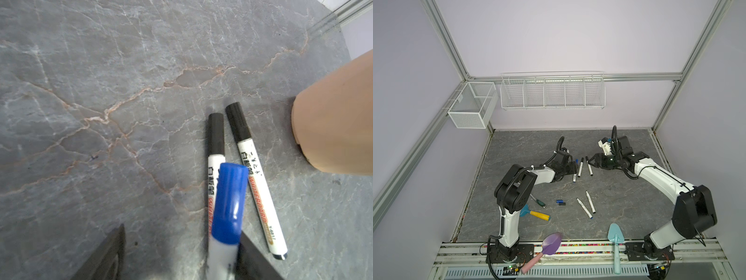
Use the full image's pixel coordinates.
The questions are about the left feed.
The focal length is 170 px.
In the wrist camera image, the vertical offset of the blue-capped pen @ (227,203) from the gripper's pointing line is 1.2 inches up.
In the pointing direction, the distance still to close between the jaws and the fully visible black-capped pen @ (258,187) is 2.1 inches.
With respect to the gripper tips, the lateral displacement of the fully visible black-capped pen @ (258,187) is 3.1 inches right.
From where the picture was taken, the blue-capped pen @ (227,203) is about 3.0 inches away.
